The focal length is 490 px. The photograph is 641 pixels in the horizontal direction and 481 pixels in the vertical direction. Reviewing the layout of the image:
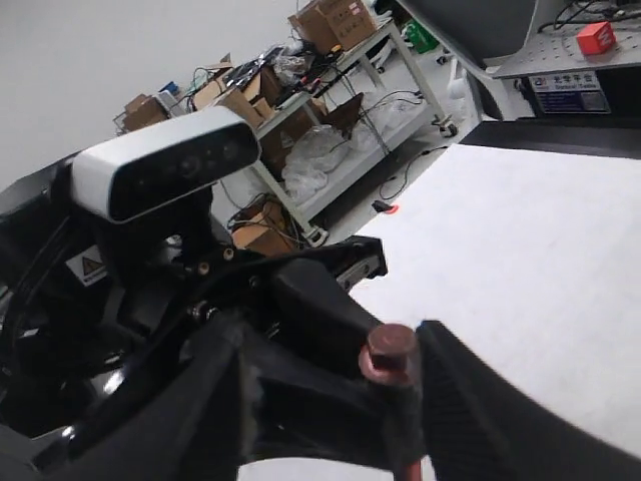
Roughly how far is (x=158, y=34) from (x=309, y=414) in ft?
12.66

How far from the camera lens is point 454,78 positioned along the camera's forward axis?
1.61 metres

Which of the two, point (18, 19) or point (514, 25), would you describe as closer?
point (514, 25)

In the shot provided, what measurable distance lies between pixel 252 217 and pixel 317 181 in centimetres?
42.8

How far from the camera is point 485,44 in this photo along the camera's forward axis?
1409mm

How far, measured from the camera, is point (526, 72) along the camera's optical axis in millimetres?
780

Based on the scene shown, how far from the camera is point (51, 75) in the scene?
11.163 ft

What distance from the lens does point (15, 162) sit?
11.336 feet

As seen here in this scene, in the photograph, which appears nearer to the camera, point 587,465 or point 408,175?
point 587,465

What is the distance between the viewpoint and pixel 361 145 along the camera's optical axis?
2.90 meters

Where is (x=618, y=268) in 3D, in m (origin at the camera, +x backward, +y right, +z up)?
(-0.454, 0.271, -0.045)

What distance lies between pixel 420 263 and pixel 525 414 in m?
0.57

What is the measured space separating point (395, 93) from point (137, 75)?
6.167 feet

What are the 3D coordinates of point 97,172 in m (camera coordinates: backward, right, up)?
(-0.195, -0.088, 0.018)

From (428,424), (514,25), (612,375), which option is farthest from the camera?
(514,25)

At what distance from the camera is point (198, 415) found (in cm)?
8.7

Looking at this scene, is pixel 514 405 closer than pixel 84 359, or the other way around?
pixel 514 405

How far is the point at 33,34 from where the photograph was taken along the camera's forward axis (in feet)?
10.78

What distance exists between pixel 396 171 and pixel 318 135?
512 mm

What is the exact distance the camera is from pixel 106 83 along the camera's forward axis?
3.55m

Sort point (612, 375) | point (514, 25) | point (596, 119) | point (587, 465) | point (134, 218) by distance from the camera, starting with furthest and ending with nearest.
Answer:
point (514, 25) → point (596, 119) → point (612, 375) → point (134, 218) → point (587, 465)

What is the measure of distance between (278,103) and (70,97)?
1.83 metres

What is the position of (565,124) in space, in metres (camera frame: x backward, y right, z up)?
(-0.711, 0.348, 0.135)
